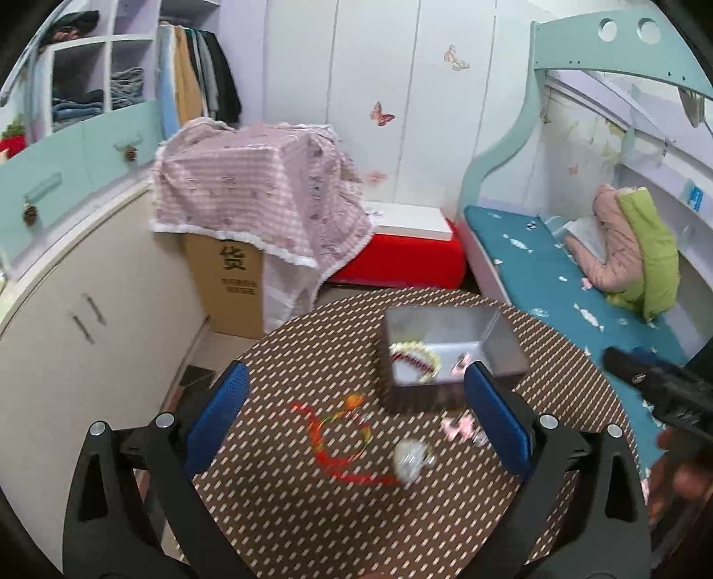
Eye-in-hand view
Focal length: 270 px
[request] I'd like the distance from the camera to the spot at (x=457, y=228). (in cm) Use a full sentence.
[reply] The camera sees the spot at (x=457, y=228) at a depth of 146 centimeters.
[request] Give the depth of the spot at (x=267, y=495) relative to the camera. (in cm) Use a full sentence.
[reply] The depth at the spot at (x=267, y=495) is 18 centimeters.
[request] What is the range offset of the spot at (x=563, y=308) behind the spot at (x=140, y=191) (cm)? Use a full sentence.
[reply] The additional distance from the camera to the spot at (x=563, y=308), beyond the spot at (x=140, y=191), is 18 centimeters.
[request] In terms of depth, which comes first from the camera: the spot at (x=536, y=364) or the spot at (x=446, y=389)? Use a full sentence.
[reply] From the camera's viewpoint, the closer of the spot at (x=536, y=364) and the spot at (x=446, y=389) is the spot at (x=446, y=389).
